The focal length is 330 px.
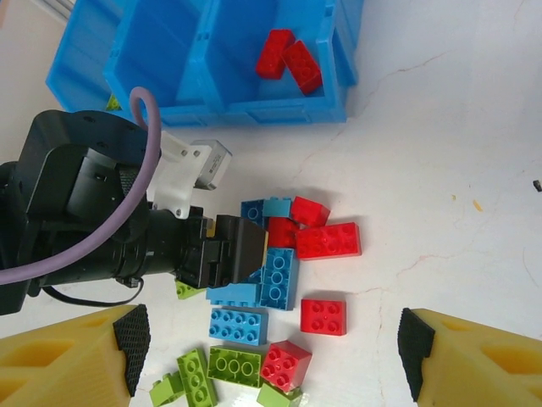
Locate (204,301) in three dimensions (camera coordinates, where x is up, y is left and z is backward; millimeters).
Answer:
(-120, 80, -408)

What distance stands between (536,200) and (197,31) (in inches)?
14.89

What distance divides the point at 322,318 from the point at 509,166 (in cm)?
22.3

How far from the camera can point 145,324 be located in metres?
0.09

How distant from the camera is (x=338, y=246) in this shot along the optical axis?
33.2 cm

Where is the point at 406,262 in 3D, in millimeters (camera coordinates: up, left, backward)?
(-56, -132, -318)

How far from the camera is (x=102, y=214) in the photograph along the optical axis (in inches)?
8.00

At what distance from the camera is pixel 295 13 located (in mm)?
461

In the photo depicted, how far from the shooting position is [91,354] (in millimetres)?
66

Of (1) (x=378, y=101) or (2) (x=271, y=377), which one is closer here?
(2) (x=271, y=377)

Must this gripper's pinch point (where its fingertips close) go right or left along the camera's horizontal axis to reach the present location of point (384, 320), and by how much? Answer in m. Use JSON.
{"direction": "right", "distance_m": 0.108}

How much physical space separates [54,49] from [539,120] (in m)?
0.90

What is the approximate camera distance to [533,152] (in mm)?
296

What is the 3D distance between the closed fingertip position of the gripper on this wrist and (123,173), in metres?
0.14

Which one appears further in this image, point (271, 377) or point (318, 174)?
point (318, 174)

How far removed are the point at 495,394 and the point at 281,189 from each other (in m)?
0.35

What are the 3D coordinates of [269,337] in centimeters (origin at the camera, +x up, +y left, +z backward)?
(-14.5, 0.0, -35.8)

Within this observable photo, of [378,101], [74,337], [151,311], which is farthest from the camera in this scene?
[151,311]

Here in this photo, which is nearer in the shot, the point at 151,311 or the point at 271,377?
the point at 271,377

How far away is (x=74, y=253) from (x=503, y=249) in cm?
32.8

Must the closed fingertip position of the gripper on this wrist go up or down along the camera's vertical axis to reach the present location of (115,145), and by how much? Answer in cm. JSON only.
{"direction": "up", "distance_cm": 6.8}

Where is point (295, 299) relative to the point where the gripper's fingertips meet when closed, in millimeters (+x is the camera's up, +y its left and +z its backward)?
(-69, -26, -263)

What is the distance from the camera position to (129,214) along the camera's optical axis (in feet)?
0.63

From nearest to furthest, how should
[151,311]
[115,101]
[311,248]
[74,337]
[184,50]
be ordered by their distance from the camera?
[74,337] → [311,248] → [151,311] → [184,50] → [115,101]

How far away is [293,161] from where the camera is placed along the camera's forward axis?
1.326ft

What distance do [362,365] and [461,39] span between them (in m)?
0.35

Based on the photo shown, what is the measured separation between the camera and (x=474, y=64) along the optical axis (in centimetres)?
33.9
